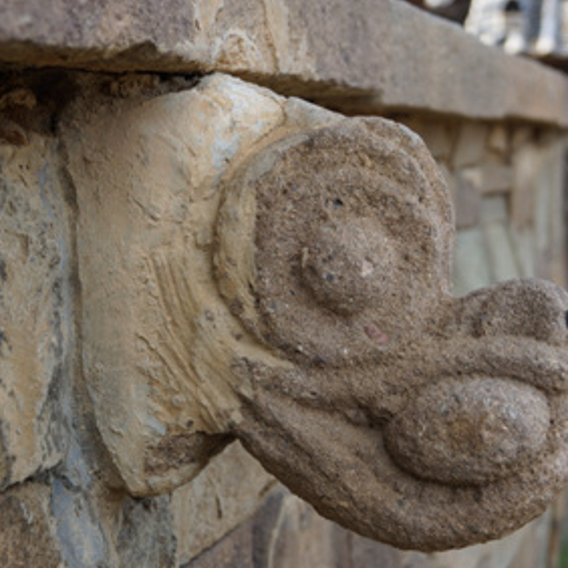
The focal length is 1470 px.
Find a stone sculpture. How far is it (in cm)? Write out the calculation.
Location: (331, 335)
Edges: (73, 150), (560, 488)
Size in pixels = √((560 - 73)² + (488 - 150)²) = 593 px
Physical size ≈ 49.7 cm
Distance = focal length × physical size / size in pixels = 1470 × 49.7 / 593 = 123.2 cm
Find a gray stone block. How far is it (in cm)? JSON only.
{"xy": [3, 317], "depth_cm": 118.9}
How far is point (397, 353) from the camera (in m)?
1.240
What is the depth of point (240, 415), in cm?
125.2
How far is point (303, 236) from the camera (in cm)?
121.7
